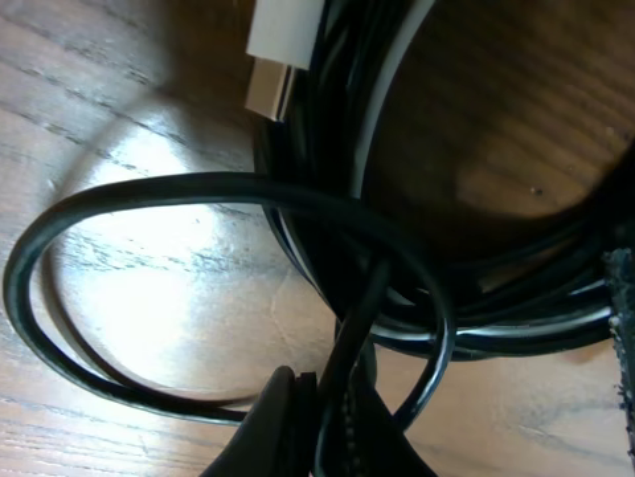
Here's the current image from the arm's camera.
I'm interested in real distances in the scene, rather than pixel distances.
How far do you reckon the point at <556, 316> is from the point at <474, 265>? 2.6cm
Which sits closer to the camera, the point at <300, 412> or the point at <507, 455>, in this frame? The point at <300, 412>
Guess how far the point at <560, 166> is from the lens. 10.3cm
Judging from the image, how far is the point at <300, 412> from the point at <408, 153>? 6.0cm
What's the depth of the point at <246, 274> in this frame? 11.2cm
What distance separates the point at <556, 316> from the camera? 11.4cm
